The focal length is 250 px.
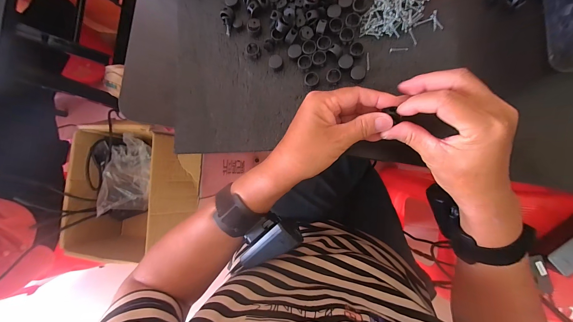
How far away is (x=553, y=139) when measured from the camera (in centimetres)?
35.5

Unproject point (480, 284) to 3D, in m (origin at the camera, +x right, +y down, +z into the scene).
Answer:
(0.205, 0.131, 0.262)

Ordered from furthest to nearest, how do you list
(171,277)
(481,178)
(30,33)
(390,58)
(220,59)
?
(30,33) > (220,59) > (390,58) > (171,277) > (481,178)

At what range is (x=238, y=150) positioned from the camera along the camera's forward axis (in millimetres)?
307

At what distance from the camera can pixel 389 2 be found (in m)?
0.281

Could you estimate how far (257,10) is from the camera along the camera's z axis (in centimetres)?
30.1

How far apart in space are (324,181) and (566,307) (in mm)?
728

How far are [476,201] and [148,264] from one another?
1.091 feet

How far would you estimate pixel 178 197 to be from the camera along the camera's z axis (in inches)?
21.20

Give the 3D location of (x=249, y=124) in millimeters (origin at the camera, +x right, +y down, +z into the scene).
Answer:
(-46, -46, 307)

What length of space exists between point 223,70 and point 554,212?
2.435 ft

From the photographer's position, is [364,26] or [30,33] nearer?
[364,26]

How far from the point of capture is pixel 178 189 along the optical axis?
539mm

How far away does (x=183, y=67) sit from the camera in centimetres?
32.3

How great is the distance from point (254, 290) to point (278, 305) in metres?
0.032

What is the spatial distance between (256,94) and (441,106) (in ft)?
0.655

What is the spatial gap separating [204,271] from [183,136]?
0.161m

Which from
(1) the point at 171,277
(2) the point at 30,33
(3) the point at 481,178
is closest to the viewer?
(3) the point at 481,178

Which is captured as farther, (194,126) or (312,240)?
(312,240)

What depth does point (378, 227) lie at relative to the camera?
472mm

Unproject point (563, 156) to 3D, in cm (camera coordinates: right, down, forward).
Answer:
(38.6, -0.7, 34.5)

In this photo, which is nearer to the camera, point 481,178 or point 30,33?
point 481,178

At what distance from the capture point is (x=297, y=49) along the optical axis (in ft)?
0.965
